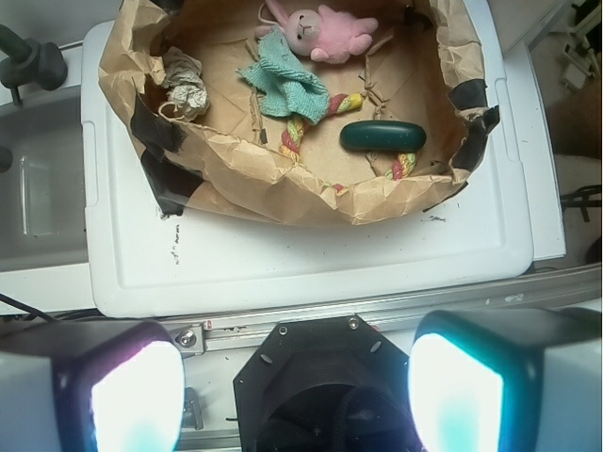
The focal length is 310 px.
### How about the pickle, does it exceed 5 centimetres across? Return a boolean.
False

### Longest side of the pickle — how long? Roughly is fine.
8 centimetres

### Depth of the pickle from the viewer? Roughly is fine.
28 centimetres

